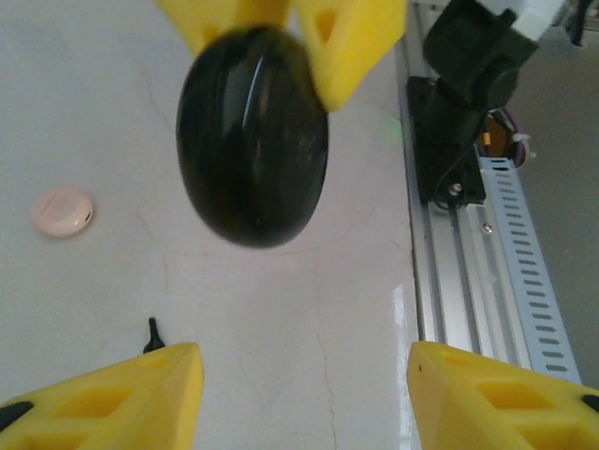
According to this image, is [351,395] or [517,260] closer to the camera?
[351,395]

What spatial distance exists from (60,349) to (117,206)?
0.442 feet

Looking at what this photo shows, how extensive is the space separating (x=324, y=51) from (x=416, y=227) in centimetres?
31.1

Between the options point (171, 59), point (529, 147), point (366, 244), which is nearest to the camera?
point (366, 244)

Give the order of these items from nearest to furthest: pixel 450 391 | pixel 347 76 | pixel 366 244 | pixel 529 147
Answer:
pixel 450 391 → pixel 347 76 → pixel 366 244 → pixel 529 147

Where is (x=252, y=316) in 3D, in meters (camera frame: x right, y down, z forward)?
(-0.040, 0.077, 0.307)

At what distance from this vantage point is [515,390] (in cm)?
6.6

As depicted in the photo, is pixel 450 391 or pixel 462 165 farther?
pixel 462 165

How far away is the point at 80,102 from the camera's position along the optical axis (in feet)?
1.394

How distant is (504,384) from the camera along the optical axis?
0.219 ft

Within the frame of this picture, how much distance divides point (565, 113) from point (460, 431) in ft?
1.856

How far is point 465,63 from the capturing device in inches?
12.56

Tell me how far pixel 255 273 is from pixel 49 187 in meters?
0.225

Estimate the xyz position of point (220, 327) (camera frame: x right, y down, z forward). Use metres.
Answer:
(-0.065, 0.084, 0.299)

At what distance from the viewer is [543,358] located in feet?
1.002

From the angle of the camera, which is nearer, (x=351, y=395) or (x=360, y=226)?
(x=351, y=395)

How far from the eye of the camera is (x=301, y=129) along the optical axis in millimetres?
82

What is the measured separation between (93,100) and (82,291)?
24.3 centimetres

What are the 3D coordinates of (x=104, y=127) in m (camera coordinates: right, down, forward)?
(-0.218, -0.108, 0.407)

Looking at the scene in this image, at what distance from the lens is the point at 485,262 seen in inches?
13.82

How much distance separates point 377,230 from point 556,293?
17.5 centimetres

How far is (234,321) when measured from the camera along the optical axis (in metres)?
0.303

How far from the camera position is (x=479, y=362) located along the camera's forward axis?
73mm
